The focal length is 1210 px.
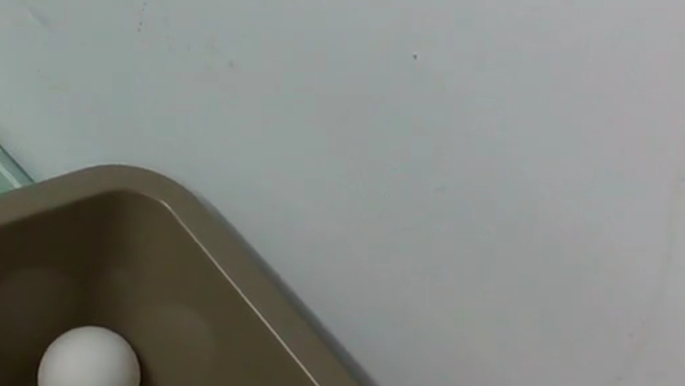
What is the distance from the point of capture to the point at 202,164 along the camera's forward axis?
49.7 centimetres

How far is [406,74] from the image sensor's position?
0.407 metres

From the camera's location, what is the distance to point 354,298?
0.463 metres

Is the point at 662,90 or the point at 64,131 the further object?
the point at 64,131

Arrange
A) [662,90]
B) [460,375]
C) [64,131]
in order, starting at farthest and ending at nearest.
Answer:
[64,131] → [460,375] → [662,90]

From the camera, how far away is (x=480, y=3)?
377 millimetres

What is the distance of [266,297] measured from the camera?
1.485 ft

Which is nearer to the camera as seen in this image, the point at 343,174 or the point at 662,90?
the point at 662,90

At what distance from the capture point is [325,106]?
43.8 centimetres

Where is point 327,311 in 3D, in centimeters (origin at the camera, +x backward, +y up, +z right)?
(-47.7, -4.7, -0.6)

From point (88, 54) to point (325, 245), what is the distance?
5.64 inches

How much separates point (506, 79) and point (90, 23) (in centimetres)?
21.0

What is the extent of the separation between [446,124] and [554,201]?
4.5 centimetres

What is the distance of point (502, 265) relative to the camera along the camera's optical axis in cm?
40.9

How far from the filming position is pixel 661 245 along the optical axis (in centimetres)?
36.6

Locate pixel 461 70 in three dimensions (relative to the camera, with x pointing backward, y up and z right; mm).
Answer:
(-391, 39, 38)

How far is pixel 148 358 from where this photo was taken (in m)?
0.497

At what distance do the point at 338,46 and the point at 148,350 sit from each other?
0.159 meters

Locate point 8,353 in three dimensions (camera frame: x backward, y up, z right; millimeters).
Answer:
(-482, -65, -135)

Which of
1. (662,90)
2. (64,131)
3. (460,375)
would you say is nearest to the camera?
(662,90)

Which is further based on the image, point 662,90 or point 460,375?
point 460,375

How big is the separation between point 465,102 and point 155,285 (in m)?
0.161

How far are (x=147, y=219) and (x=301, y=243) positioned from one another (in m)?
0.062
